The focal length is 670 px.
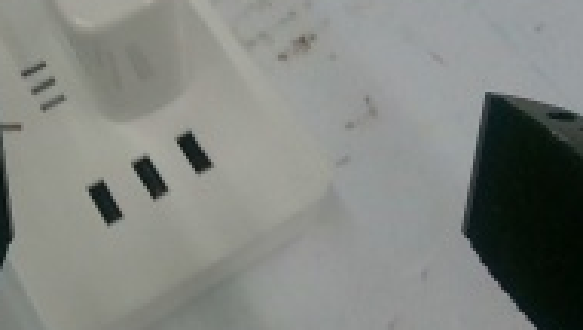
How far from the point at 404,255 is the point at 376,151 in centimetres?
3.5

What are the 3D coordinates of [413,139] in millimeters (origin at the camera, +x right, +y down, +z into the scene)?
(38, -8, 223)

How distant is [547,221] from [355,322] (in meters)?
0.108

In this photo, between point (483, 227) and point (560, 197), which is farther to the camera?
point (483, 227)

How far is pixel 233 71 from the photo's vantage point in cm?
19.1

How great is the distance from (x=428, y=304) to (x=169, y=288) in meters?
0.081

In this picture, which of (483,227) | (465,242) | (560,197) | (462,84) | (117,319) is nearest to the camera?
(560,197)

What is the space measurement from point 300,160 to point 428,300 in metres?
0.059

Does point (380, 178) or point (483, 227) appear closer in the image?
point (483, 227)

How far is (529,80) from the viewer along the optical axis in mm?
237

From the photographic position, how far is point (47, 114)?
0.180m

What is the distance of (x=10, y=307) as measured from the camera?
0.186m

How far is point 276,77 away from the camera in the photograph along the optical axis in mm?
226

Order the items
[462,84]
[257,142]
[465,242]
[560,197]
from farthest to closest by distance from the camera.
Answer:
1. [462,84]
2. [465,242]
3. [257,142]
4. [560,197]

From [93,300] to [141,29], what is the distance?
0.069 metres

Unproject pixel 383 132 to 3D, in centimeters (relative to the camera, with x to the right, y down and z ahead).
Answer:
(2.9, -1.0, 22.3)

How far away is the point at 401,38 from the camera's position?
0.781ft

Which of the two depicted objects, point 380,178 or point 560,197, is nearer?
point 560,197

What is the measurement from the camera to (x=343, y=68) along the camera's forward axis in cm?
23.0

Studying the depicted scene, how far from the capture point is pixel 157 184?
0.176m

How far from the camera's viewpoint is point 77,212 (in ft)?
0.558

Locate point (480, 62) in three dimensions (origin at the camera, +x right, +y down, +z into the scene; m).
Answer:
(0.062, -0.034, 0.238)

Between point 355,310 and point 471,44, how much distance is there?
0.102 metres
